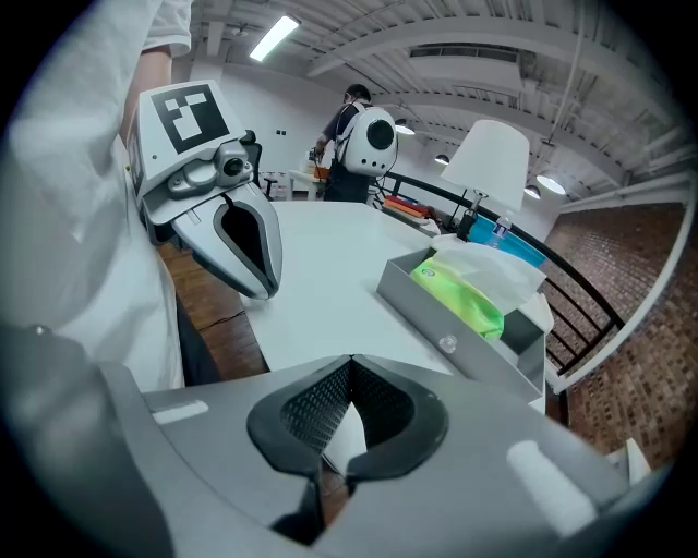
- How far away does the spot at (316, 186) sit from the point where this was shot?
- Its depth is about 128.4 centimeters.
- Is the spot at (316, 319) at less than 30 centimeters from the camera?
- Yep
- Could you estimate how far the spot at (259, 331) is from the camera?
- 15.4 centimeters.
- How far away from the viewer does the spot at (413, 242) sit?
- The depth is 47.4 centimeters.
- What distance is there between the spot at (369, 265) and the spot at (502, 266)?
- The distance is about 20.9 centimeters.
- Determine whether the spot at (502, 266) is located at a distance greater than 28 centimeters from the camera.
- Nope
